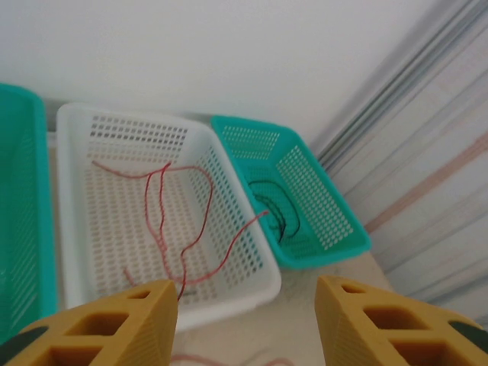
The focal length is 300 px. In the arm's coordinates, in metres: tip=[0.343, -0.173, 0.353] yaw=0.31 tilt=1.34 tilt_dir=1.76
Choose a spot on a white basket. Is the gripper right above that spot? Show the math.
White basket: at (105, 236)
Where the gripper would land: below the picture
Error right in the picture ≈ -0.053 m
Error up in the picture ≈ 0.223 m
Picture right, in the arm's axes = (cos(yaw), sin(yaw)) = (cos(0.31), sin(0.31)) = (0.952, 0.305)
Picture up, in the arm's axes = (-sin(yaw), cos(yaw)) = (-0.305, 0.952)
Move = error right × picture right + error up × picture up = -0.053 × (0.952, 0.305) + 0.223 × (-0.305, 0.952) = (-0.118, 0.196) m
Target = tip + move = (0.343, -0.173) + (-0.118, 0.196) = (0.225, 0.023) m
Length of the move = √((-0.118)² + 0.196²) = 0.229 m
Lined up (within 0.02 m)? 0.229 ≥ 0.02, so no
